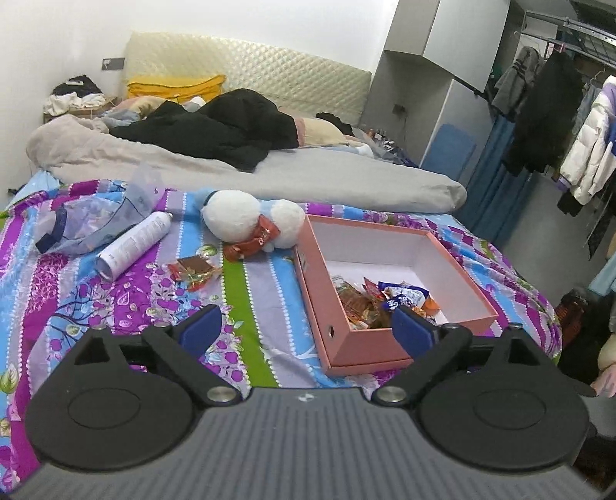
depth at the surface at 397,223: 86.6 cm
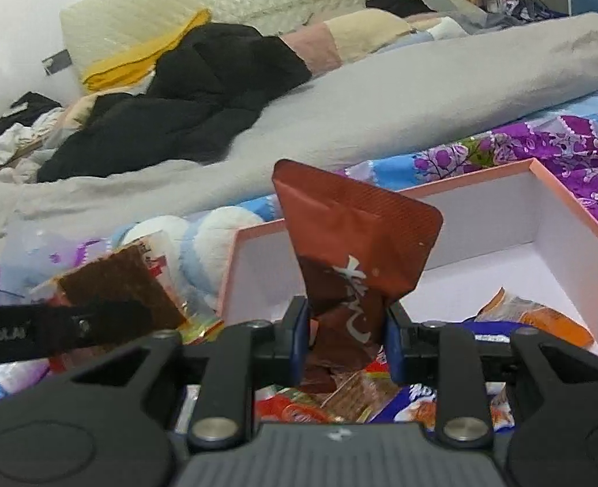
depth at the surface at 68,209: 76.5 cm
